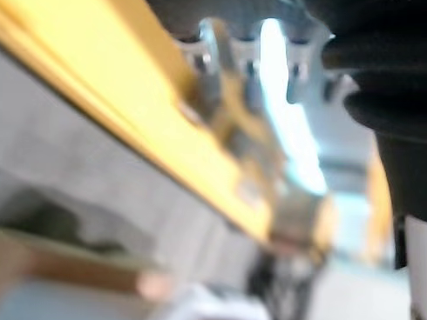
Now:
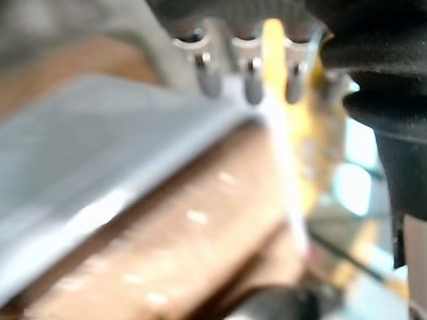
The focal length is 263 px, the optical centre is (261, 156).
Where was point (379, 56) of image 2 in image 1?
on the gripper
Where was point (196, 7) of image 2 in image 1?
on the gripper
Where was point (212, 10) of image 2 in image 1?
on the gripper
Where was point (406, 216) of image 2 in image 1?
on the gripper
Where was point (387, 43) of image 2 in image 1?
on the gripper
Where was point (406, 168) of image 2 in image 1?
on the gripper
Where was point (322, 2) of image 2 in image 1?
on the gripper
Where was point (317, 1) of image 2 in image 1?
on the gripper
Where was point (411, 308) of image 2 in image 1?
on the gripper
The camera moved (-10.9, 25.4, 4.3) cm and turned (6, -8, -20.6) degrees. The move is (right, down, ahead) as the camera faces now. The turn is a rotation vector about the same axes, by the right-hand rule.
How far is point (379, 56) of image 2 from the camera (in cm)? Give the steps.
Same point in image 1: it moves with the camera, so can't triangulate
Depth by eye ≈ 5.4 cm
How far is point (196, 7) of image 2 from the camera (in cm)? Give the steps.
Same point in image 1: it moves with the camera, so can't triangulate
Depth by eye ≈ 8.6 cm
